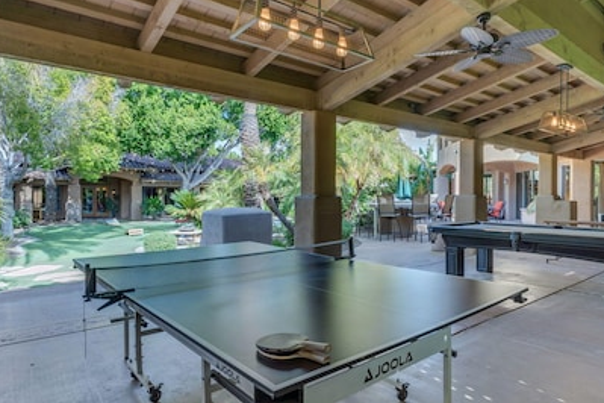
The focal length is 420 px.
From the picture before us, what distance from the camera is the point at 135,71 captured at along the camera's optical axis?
460cm

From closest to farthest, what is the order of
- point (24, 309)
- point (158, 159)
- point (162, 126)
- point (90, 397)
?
point (90, 397) → point (24, 309) → point (162, 126) → point (158, 159)

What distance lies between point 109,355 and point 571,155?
14.9 meters

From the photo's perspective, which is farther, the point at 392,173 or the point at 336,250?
the point at 392,173

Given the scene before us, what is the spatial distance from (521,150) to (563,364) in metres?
8.69

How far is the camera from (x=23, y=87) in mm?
9335

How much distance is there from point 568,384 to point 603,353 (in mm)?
848

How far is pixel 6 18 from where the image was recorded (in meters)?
3.93

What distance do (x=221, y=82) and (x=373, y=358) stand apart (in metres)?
4.35

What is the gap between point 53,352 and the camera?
3.87 meters

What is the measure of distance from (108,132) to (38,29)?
8581 millimetres

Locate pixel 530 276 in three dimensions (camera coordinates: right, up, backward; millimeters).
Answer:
(3769, -1226, -6566)

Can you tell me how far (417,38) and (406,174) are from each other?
7093mm

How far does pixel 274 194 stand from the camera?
1034 centimetres

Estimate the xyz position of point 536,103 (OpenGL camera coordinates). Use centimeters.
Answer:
(493, 205, -831)

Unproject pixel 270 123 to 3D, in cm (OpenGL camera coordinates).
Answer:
(-107, 280, -1494)

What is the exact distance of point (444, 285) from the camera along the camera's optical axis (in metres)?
2.43

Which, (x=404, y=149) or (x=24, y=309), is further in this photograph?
(x=404, y=149)

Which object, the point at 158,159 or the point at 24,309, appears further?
the point at 158,159

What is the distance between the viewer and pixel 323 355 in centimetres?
144

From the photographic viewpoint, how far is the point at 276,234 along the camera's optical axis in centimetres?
1136

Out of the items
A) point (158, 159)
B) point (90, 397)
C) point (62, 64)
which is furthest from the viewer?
point (158, 159)

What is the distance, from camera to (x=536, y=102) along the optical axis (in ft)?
27.5
